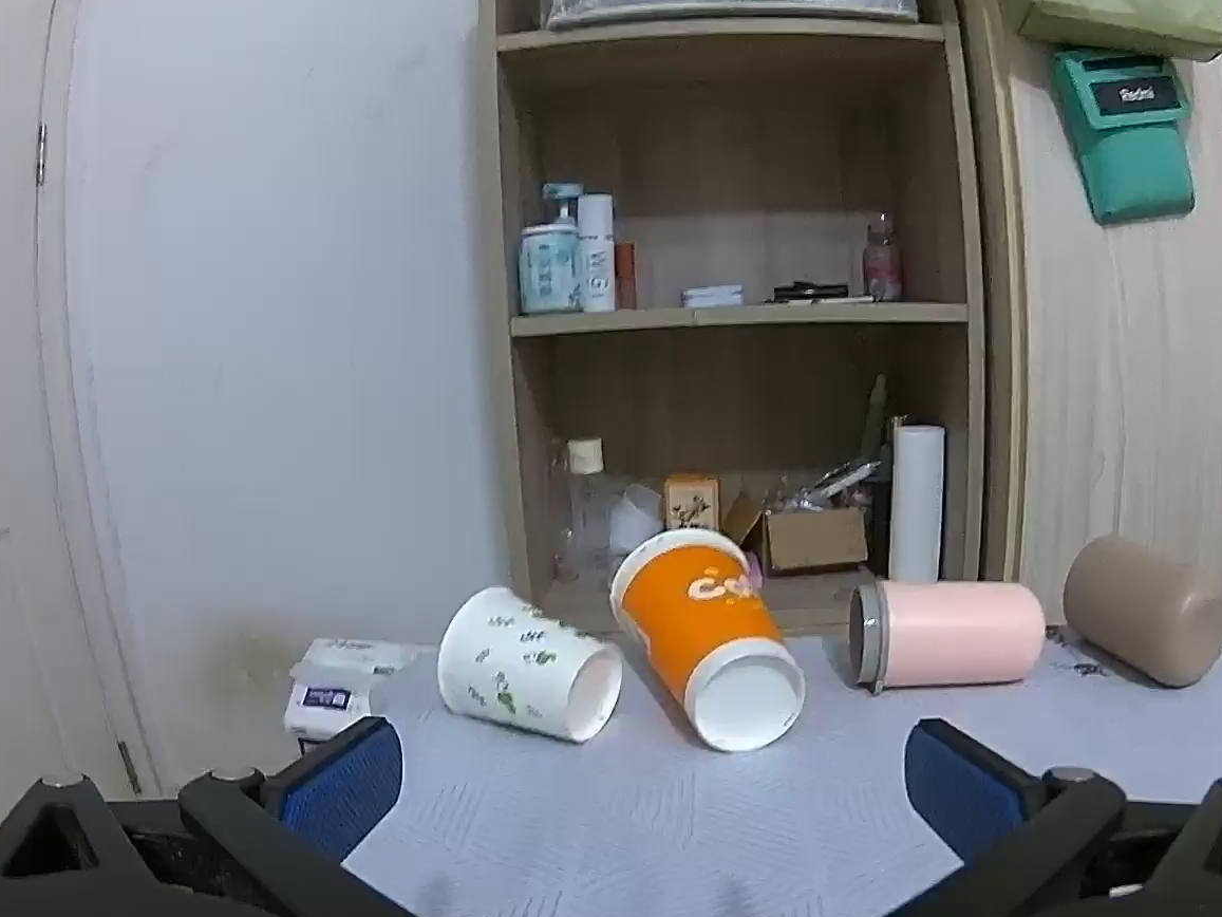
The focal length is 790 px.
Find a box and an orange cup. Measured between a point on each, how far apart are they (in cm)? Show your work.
Box: pixel (795, 540), depth ≈ 89.9 cm
Orange cup: pixel (684, 597), depth ≈ 43.1 cm
Offset across the image ≈ 15.8 cm
Depth offset = 89.9 - 43.1 = 46.8 cm
Straight-line distance = sqrt(offset across the image^2 + depth offset^2) = sqrt(15.8^2 + 46.8^2) = 49.4 cm
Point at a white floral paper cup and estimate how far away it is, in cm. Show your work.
Location: (508, 663)
Edge pixels: (442, 640), (620, 686)
Size in the image = sqrt((620 - 442)^2 + (686 - 640)^2) = 184 px
True size ≈ 9.9 cm
Distance = focal length * true size / size in the image = 790 * 9.9 / 184 = 42.5 cm
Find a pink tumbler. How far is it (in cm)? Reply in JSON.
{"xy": [948, 630], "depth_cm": 42.4}
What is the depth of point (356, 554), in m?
1.19
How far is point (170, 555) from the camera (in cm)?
120.6
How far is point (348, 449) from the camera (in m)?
1.15
